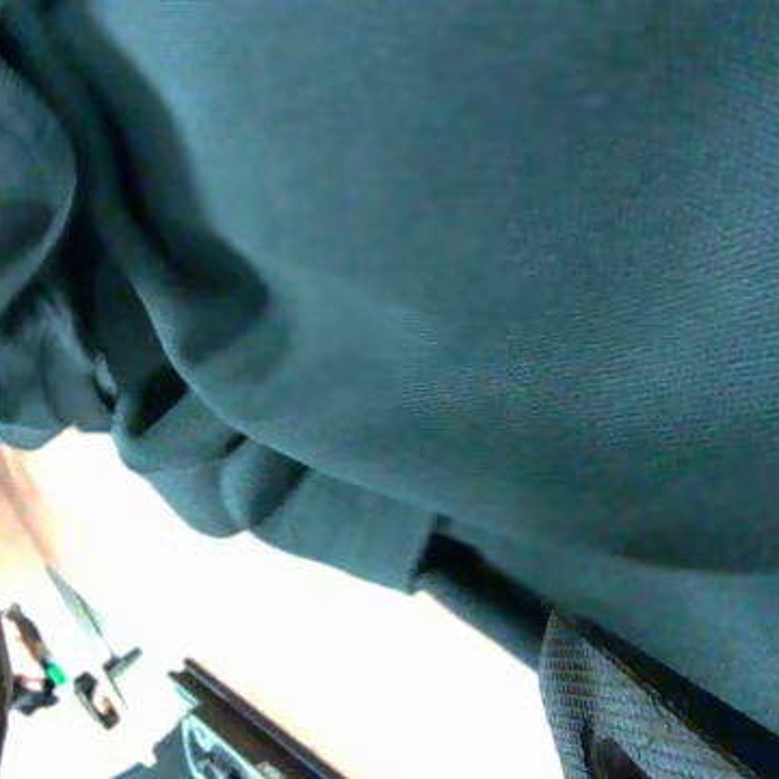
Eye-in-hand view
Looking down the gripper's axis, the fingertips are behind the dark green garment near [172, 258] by 8 centimetres.
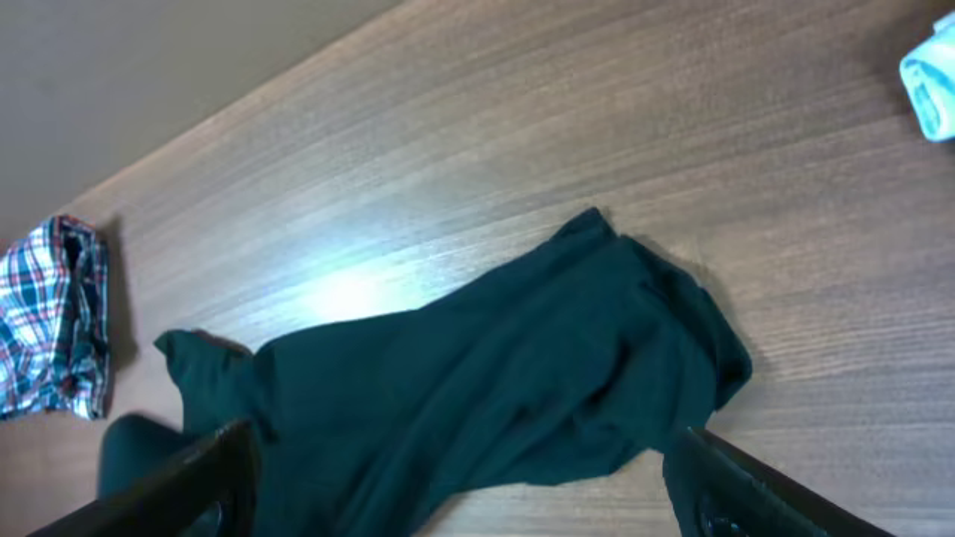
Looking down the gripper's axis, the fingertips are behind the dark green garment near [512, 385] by 21 centimetres.
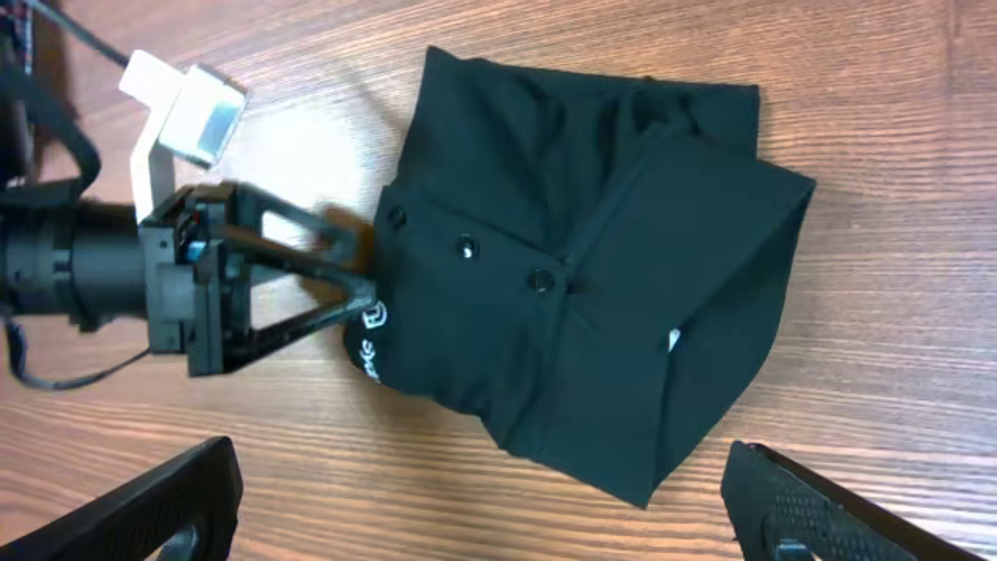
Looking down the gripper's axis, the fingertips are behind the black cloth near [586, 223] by 17 centimetres.
